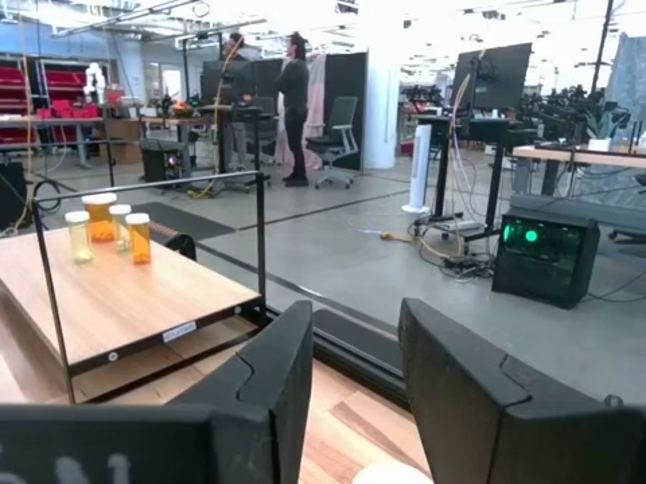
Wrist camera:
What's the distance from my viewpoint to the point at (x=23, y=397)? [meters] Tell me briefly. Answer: Around 0.37 m.
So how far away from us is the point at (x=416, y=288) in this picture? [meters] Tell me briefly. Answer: About 2.75 m.
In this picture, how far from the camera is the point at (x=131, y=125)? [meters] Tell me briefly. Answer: Roughly 4.71 m.
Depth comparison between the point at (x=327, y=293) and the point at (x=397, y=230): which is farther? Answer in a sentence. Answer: My answer is the point at (x=397, y=230).
